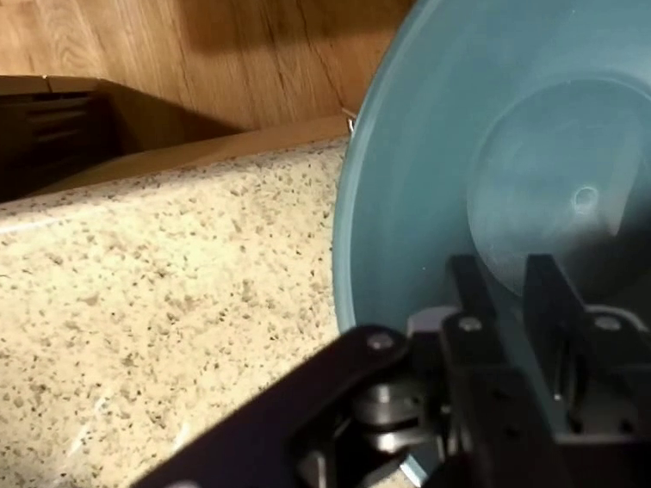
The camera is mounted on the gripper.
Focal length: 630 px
What distance separates the spot at (249, 304) from the camera, in inches? No need to be exact. Return JSON.
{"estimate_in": 14}
how far apart the spot at (15, 483) and the spot at (45, 47)
I need it in inches. No need to be exact. Return JSON.
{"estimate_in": 36}
please estimate depth for the spot at (45, 47)
I need it in inches. No need to be exact. Return JSON.
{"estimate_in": 43}
Range to the spot at (185, 3), in inches? No need to be exact. Return JSON.
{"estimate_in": 43}
Estimate the distance from the camera to the spot at (53, 375). I need it in inches. No need to be exact. Return JSON.
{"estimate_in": 14}
Depth to the spot at (201, 410), please. I need it in inches. No need to be exact. Return JSON.
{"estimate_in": 14}
Find the distance between the spot at (15, 483) and the camera. I need it in inches. No need to be exact. Return JSON.
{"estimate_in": 15}
What's the depth of the spot at (189, 249) in this frame, in inches? No need to be exact. Return JSON.
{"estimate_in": 13}
